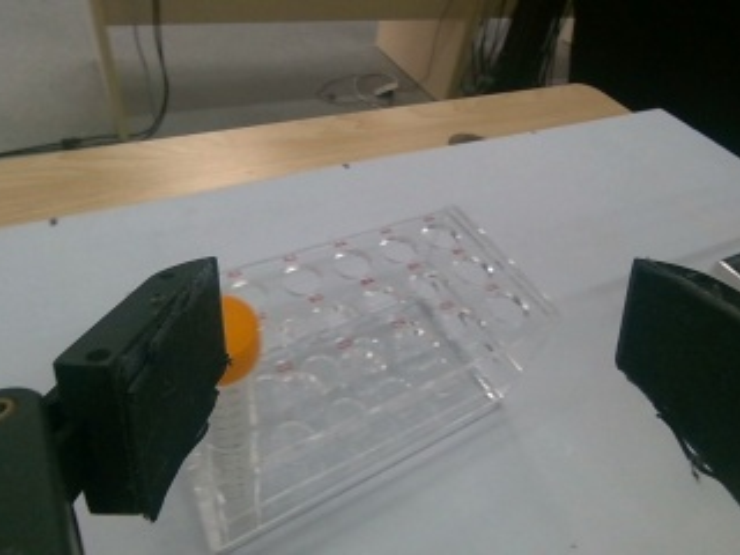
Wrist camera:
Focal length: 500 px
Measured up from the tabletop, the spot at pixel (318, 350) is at 7.0 centimetres.
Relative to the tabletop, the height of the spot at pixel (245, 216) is 0.0 centimetres.
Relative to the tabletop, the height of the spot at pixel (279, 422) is 7.0 centimetres.
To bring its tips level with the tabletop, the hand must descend 14.3 centimetres.
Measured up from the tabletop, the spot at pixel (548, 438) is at 0.0 centimetres.
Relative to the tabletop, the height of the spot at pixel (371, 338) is 7.0 centimetres.
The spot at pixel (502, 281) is 7.1 centimetres above the tabletop.
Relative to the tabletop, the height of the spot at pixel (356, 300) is 7.0 centimetres.
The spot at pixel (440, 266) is 7.1 centimetres above the tabletop.
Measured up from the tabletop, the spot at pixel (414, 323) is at 7.0 centimetres.
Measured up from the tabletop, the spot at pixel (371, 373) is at 7.0 centimetres.
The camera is 22.3 centimetres above the tabletop.
